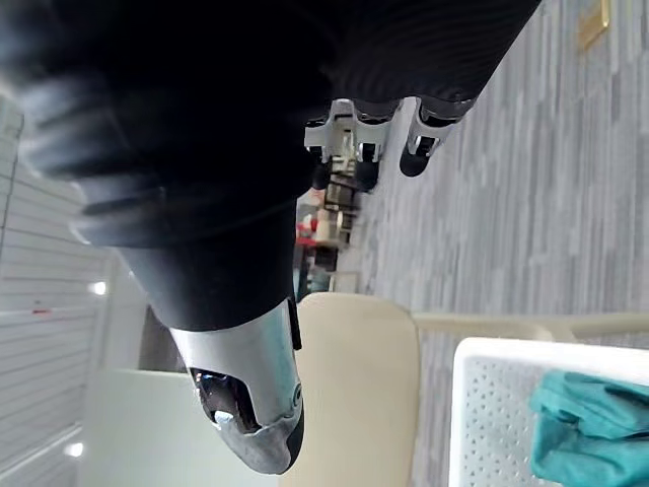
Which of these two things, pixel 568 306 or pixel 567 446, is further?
pixel 568 306

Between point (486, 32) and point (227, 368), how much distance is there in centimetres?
9.1

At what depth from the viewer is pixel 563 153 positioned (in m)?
0.903

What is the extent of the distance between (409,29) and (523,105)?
1344 millimetres

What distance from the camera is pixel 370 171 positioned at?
0.160 metres

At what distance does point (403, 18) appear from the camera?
58mm

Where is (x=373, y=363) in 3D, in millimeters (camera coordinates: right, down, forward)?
(81, 153, 429)

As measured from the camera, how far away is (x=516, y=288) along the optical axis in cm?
109.3

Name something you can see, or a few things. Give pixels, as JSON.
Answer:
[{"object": "teal cloth", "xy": [597, 427]}]

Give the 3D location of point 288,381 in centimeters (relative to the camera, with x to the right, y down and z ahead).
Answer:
(-0.7, 3.4, 8.1)

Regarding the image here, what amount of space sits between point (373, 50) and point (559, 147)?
1155 mm

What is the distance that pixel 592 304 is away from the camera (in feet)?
2.574

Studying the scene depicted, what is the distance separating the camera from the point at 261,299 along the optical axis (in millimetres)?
67

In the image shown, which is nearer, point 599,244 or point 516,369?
point 516,369

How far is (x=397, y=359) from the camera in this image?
1.383 feet

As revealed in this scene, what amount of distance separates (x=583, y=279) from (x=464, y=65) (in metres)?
1.013

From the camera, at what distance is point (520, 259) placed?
1.080 meters
